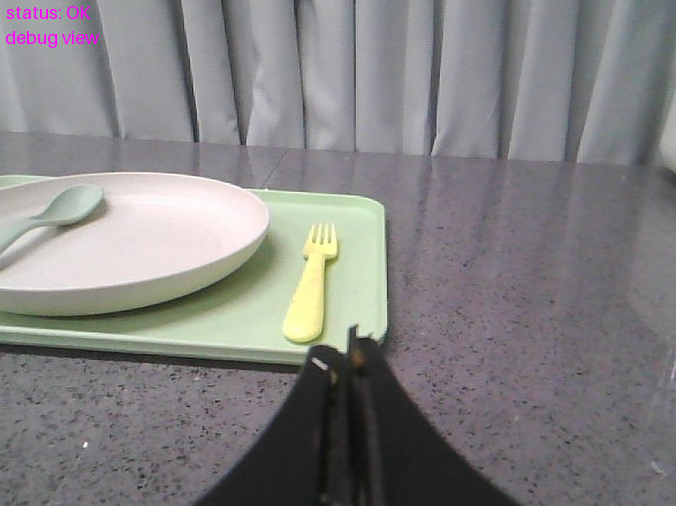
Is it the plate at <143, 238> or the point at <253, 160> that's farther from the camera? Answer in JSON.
{"answer": "point at <253, 160>"}
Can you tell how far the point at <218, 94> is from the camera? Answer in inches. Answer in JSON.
{"answer_in": 29.5}
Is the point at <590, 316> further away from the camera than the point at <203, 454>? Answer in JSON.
{"answer": true}
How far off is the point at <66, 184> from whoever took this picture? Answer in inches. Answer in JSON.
{"answer_in": 18.8}
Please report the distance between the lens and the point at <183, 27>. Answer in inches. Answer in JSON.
{"answer_in": 28.7}
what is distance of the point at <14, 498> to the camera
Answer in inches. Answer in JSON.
{"answer_in": 8.4}
